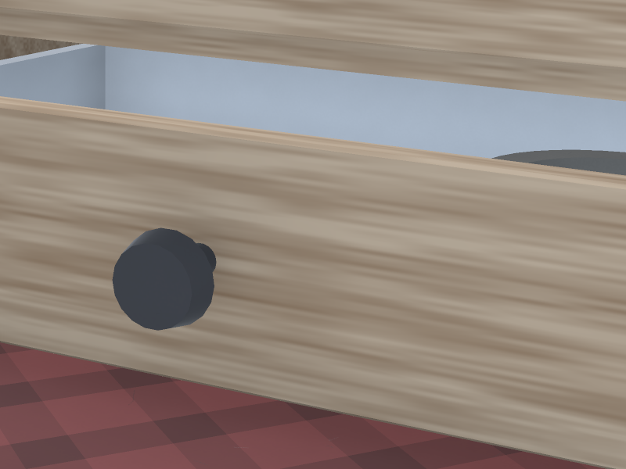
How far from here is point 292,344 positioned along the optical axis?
1.192 feet

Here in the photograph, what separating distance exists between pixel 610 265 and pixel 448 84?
23.7 cm

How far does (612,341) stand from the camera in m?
0.327

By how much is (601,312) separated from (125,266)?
0.124m

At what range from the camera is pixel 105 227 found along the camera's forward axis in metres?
0.378

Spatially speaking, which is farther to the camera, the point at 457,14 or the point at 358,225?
the point at 457,14

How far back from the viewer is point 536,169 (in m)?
0.330

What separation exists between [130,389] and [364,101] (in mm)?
209

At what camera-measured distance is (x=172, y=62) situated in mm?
597

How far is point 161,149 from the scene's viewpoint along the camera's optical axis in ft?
1.196

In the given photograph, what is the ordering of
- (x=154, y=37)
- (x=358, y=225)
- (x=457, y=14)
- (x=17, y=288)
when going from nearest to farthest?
1. (x=358, y=225)
2. (x=17, y=288)
3. (x=457, y=14)
4. (x=154, y=37)

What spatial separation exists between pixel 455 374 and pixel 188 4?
0.605 feet

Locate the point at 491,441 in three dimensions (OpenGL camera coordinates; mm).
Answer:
(48, -55, -347)

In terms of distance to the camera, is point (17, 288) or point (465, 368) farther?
point (17, 288)

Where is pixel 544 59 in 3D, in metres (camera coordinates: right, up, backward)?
(0.074, 0.056, -0.416)

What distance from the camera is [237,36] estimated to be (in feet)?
1.540

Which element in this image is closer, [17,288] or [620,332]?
[620,332]

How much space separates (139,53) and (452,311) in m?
0.303

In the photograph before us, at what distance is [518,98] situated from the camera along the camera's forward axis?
53.8cm

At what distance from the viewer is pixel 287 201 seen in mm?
353

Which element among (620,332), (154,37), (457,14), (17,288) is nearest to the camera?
(620,332)

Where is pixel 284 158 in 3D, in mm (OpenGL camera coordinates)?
(-8, 21, -350)
